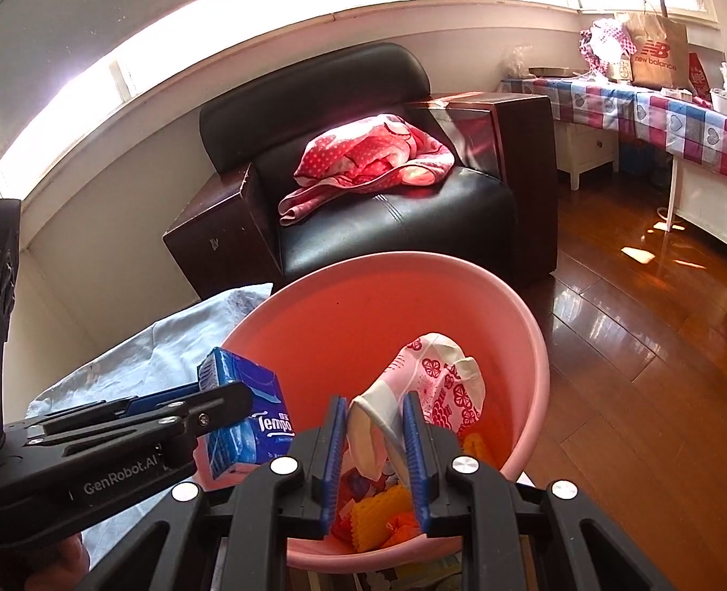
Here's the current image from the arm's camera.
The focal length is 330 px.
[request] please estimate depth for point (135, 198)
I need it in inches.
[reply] 40.5
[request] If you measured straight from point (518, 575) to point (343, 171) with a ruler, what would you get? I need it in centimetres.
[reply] 89.4
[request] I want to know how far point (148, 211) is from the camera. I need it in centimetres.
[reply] 107.8
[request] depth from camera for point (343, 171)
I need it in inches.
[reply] 33.1
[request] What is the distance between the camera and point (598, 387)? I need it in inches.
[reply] 22.9
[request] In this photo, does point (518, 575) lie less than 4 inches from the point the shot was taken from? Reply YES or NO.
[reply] YES
